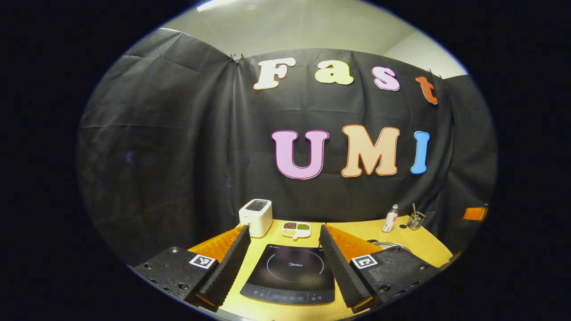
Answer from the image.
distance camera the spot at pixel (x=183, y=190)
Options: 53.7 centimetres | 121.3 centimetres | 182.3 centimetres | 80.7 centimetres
53.7 centimetres

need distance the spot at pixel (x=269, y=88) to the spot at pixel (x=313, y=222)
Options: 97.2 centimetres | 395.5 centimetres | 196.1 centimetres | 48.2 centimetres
97.2 centimetres

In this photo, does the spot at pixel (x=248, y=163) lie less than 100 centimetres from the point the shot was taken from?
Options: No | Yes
Yes

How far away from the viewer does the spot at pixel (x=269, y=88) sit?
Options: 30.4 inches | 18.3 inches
30.4 inches

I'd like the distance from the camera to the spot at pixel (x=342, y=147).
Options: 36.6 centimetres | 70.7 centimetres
70.7 centimetres

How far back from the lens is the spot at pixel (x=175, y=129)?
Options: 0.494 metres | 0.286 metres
0.494 metres

